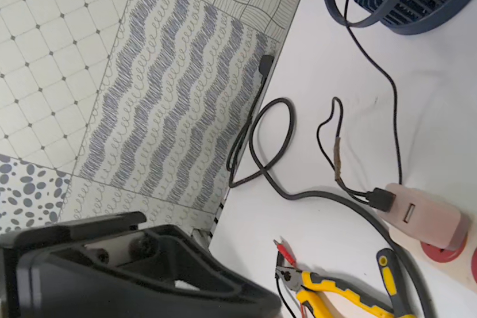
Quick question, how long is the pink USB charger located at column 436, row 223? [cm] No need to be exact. 5
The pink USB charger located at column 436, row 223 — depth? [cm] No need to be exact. 26
